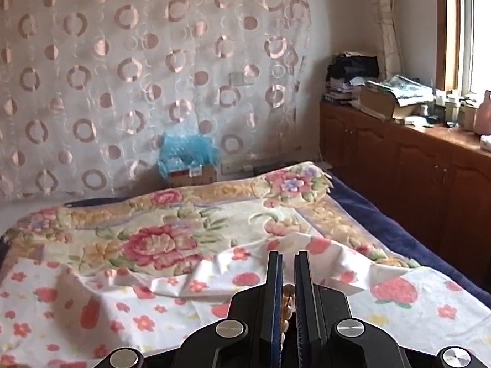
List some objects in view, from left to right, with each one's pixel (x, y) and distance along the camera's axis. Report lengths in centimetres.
blue plastic bag: [177, 153], 205.5 cm
cardboard box: [205, 174], 196.6 cm
cardboard box: [385, 104], 184.3 cm

